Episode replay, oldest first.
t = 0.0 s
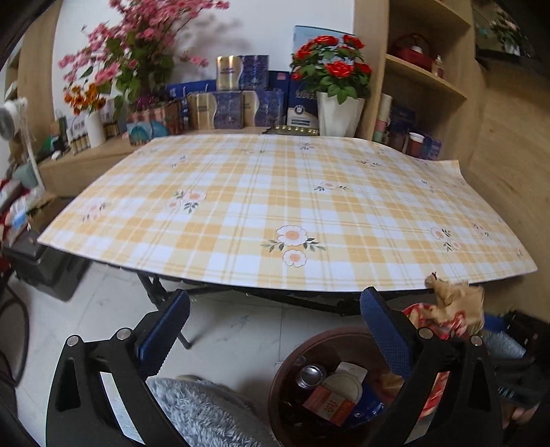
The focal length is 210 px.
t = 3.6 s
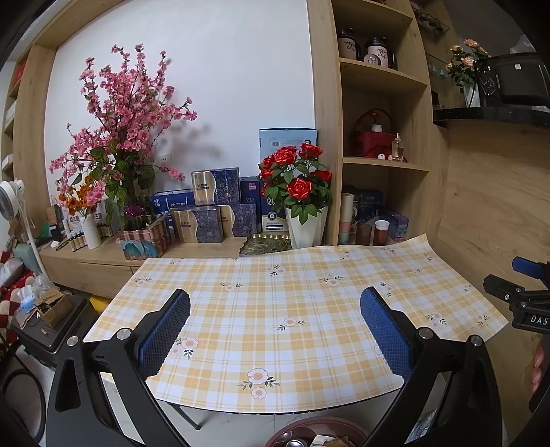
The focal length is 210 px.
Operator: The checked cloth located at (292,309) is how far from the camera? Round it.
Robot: Maybe 51 cm.
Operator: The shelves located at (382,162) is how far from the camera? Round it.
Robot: 67 cm or so.
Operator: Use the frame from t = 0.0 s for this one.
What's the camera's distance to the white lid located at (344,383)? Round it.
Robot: 33 cm or so.
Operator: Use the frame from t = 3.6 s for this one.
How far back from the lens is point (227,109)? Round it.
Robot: Point (227,109) sits about 93 cm away.
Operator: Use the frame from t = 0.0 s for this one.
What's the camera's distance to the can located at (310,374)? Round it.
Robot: Roughly 35 cm from the viewpoint.
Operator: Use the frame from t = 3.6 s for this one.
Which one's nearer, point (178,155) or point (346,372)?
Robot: Point (346,372) is nearer.
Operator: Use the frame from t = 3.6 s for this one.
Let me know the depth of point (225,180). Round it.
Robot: About 89 cm.
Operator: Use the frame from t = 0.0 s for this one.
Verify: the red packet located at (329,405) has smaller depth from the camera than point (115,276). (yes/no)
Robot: yes
